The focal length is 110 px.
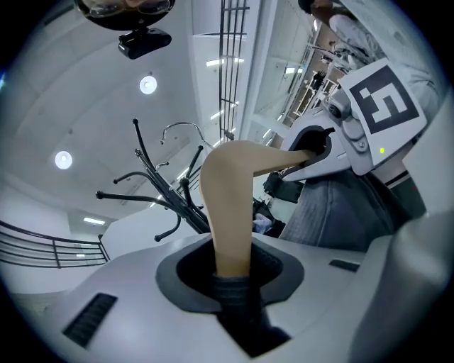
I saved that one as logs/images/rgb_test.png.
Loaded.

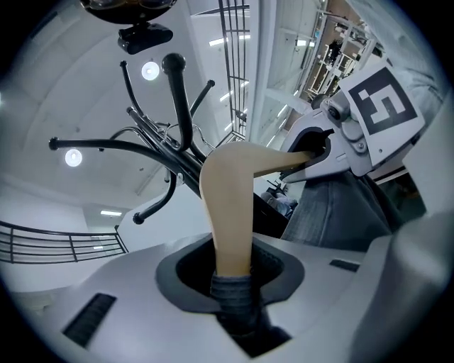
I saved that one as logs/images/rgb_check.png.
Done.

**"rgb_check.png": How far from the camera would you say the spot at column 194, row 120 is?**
I'd say 178.6 inches.

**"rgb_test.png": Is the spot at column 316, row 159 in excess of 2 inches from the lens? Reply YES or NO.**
YES

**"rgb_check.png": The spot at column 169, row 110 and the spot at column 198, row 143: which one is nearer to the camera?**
Closer: the spot at column 169, row 110

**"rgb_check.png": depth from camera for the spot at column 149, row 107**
About 111.6 inches.

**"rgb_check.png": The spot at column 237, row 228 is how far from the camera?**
The spot at column 237, row 228 sits about 3.5 inches away.

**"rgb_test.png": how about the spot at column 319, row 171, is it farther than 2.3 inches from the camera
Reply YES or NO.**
YES

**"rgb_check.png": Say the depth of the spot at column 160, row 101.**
I'd say 118.5 inches.

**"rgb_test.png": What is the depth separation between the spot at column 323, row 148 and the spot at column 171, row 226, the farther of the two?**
About 77.9 inches further away.

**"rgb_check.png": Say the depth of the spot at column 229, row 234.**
Around 3.4 inches.

